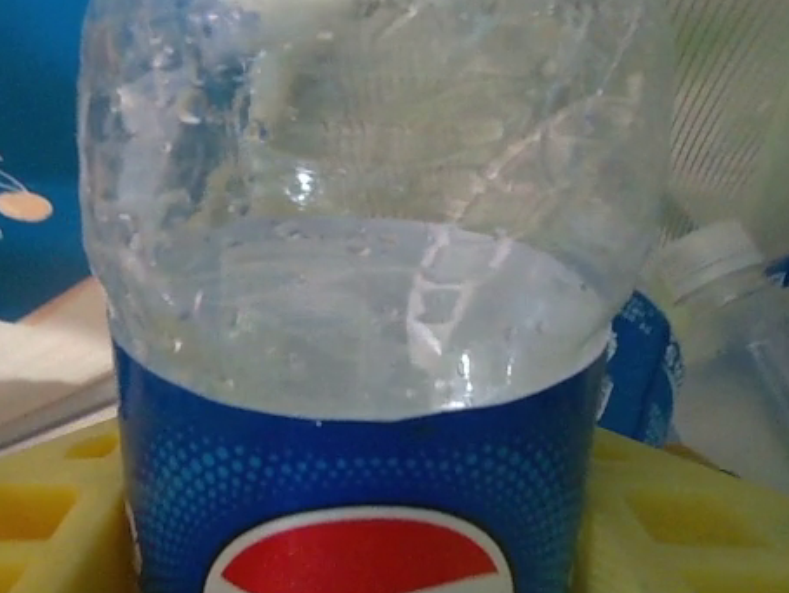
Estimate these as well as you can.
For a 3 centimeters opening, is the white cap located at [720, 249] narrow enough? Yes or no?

Yes

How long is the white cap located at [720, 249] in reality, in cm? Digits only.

3.0

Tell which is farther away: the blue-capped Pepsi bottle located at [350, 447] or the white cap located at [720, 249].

white cap

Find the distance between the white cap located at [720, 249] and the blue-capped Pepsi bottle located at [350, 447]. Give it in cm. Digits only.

20.4

